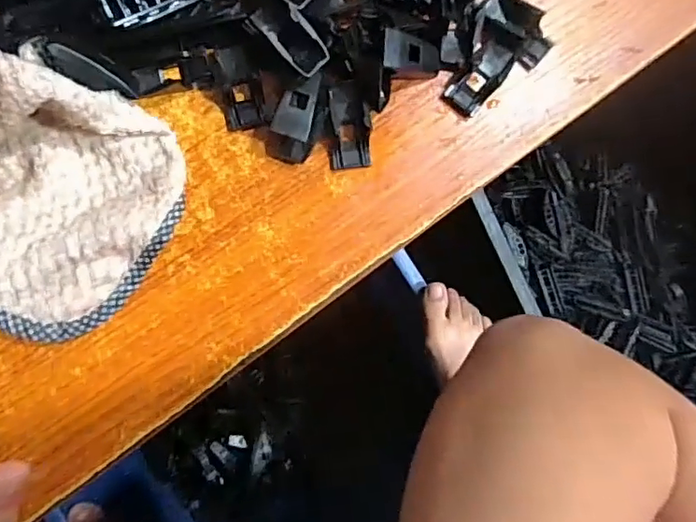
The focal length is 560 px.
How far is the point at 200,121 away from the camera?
258mm

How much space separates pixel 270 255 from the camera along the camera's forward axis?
10.37 inches

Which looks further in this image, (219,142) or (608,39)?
(608,39)

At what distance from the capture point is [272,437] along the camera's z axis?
2.522 ft

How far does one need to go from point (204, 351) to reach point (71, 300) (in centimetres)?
6.3

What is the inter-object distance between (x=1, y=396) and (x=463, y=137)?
0.806 feet

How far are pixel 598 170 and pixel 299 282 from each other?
2.166ft

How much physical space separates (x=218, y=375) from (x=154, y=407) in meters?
0.031

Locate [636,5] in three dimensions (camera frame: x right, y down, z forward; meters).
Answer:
(0.152, -0.136, 0.299)

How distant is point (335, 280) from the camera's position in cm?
26.9

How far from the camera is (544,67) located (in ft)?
0.945

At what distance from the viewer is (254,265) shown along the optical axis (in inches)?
10.32

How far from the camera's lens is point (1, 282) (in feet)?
0.750

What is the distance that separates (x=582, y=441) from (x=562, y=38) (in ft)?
0.681

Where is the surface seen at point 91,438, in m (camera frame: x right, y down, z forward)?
(-0.114, 0.078, 0.249)

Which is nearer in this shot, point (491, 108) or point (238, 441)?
point (491, 108)

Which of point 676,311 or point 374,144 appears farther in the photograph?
point 676,311

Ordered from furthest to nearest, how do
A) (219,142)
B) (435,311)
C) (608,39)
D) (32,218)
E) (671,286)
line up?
1. (671,286)
2. (435,311)
3. (608,39)
4. (219,142)
5. (32,218)

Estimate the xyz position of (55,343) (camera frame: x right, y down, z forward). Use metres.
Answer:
(-0.130, 0.036, 0.243)

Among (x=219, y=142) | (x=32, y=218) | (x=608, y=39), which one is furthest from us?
(x=608, y=39)

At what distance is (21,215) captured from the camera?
0.228 metres

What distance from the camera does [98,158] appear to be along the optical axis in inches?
9.71

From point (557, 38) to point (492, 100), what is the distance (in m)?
0.049
